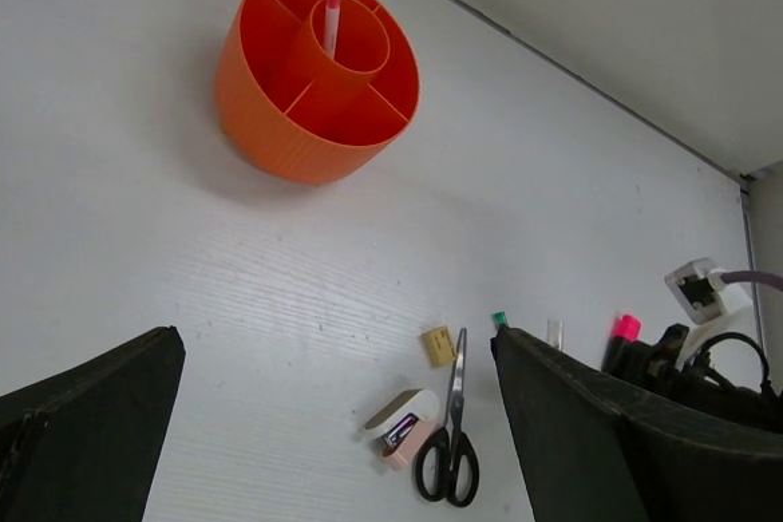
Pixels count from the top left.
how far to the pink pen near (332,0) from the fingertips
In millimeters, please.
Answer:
289
